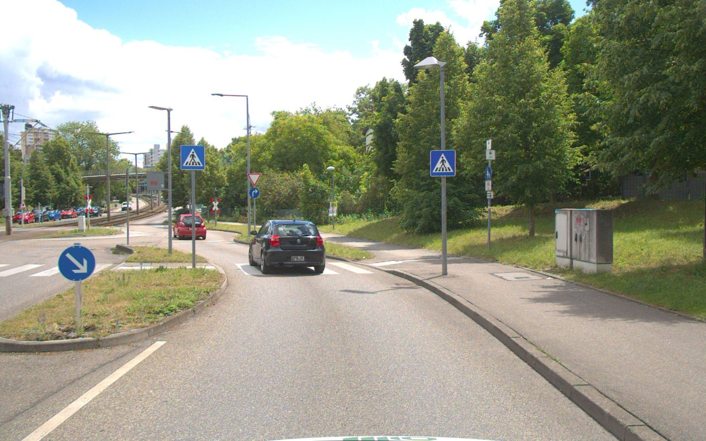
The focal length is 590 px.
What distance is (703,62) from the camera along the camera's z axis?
33.0ft

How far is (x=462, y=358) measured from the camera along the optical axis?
6.53m

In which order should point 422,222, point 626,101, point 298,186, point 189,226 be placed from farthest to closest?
point 298,186
point 189,226
point 422,222
point 626,101

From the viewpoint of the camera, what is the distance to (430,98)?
27149 mm

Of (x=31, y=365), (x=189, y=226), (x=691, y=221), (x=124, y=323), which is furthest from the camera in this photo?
(x=189, y=226)

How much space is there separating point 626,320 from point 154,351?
5.90 m

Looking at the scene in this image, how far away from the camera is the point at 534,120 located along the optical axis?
19626 mm

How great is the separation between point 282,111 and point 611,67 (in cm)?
5732

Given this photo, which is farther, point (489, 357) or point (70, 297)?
point (70, 297)

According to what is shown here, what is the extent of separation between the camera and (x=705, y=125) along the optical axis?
37.0 feet

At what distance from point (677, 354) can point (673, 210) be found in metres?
20.5

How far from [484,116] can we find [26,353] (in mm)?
16685

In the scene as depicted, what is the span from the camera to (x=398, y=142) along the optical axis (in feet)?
105

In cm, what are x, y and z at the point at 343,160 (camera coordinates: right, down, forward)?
(-151, -544, 5961)

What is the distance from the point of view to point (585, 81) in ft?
41.8

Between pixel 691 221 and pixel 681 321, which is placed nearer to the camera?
pixel 681 321

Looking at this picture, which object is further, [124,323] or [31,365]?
[124,323]

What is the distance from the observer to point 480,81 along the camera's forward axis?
2080cm

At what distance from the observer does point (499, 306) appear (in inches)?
371

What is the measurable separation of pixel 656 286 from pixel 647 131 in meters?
3.71

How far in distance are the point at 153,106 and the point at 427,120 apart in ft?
39.9

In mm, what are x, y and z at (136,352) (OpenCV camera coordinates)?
(-2464, 1429, 6574)

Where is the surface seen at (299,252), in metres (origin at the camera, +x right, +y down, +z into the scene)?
(-1.52, 0.87, 15.22)
